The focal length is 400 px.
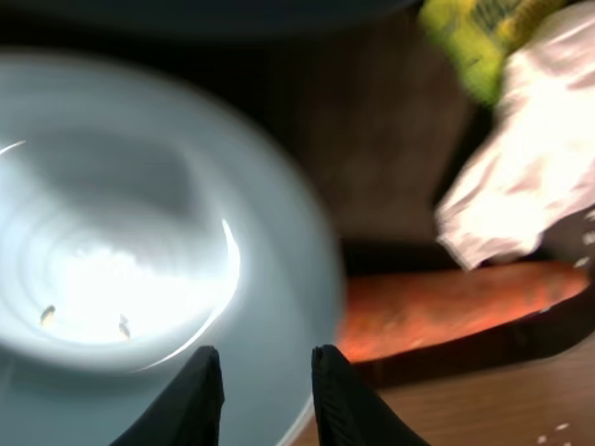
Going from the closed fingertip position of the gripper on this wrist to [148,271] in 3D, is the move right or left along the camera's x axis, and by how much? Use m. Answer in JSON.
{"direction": "left", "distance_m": 0.037}

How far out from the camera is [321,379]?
8.7cm

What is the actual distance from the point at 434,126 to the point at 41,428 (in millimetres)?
161

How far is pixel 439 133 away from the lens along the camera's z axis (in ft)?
0.484

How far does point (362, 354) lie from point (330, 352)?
49 mm

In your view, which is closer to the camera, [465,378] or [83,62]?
[83,62]

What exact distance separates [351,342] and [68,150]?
100mm

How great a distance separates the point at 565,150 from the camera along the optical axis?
0.147 m

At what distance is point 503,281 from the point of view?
0.527ft

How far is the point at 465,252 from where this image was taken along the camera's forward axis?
15.8cm

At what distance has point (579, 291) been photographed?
0.182 meters

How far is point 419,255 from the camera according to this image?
163mm

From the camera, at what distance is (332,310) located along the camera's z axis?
129mm

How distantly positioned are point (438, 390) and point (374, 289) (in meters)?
0.096

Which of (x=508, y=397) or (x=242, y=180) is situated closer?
(x=242, y=180)

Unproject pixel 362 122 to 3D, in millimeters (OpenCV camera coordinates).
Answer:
(21, -34, 137)

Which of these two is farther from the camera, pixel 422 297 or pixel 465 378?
pixel 465 378

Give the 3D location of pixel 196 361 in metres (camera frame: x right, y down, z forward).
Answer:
(-0.021, 0.028, 0.081)

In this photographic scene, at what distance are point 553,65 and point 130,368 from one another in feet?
0.535

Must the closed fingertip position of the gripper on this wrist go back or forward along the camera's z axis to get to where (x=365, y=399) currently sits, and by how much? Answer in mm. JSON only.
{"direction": "back", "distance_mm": 25}

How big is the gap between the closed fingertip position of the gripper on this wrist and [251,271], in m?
0.038

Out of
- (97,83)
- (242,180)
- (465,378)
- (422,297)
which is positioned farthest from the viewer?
(465,378)

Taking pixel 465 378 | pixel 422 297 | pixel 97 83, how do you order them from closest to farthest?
pixel 97 83 < pixel 422 297 < pixel 465 378

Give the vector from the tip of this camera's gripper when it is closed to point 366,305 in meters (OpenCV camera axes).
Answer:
(0.030, -0.007, 0.039)

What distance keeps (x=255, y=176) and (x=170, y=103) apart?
32 millimetres

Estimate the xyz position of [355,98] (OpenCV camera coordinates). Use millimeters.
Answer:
(19, -41, 133)

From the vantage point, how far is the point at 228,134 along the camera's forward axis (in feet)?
0.382
